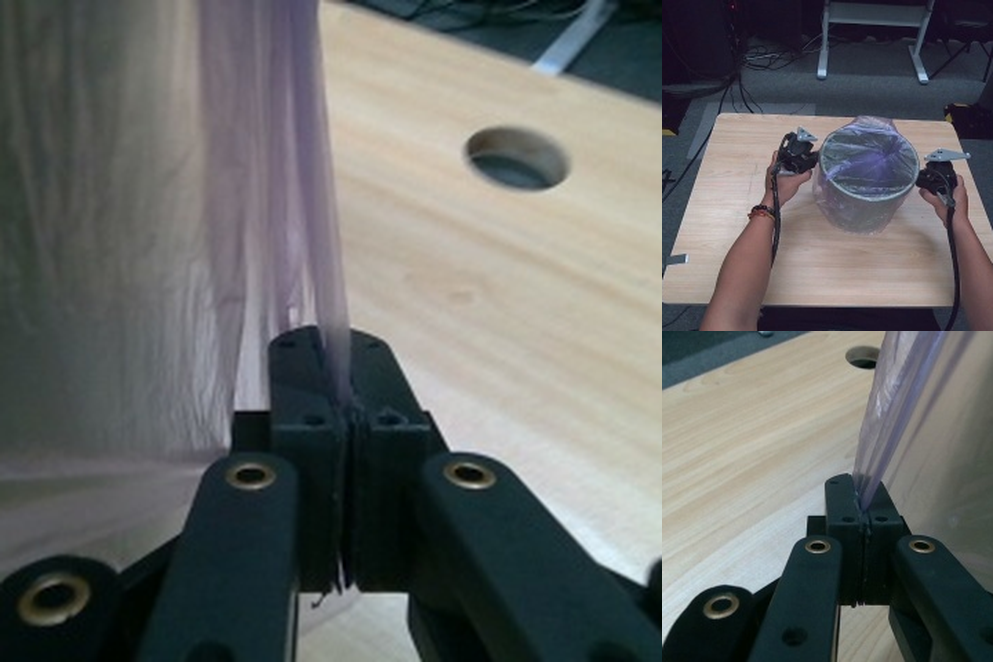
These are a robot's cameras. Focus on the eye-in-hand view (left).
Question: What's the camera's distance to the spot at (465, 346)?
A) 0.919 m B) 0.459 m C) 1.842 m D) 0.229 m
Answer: D)

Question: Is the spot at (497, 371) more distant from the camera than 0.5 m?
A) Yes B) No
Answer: B)

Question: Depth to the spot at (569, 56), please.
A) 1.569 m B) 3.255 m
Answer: A)

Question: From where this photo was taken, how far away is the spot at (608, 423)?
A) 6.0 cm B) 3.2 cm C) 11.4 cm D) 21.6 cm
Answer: D)

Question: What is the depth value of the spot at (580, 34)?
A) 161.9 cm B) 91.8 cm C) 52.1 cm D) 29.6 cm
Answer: A)

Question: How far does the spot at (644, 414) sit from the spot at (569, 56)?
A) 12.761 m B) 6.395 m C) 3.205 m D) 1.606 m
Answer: D)

